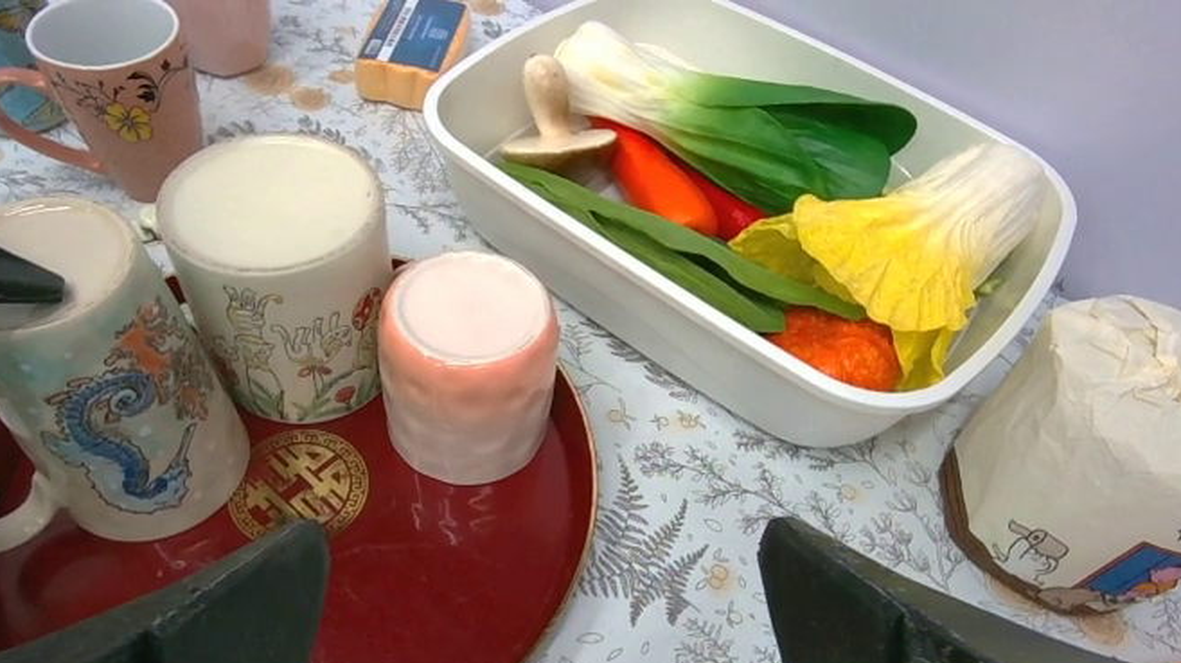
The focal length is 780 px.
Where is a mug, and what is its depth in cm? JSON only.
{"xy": [92, 372], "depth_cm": 28.8}
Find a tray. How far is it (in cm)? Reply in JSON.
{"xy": [457, 557], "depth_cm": 38.2}
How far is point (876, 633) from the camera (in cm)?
9.8
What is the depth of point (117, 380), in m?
0.298
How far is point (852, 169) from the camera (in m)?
0.470
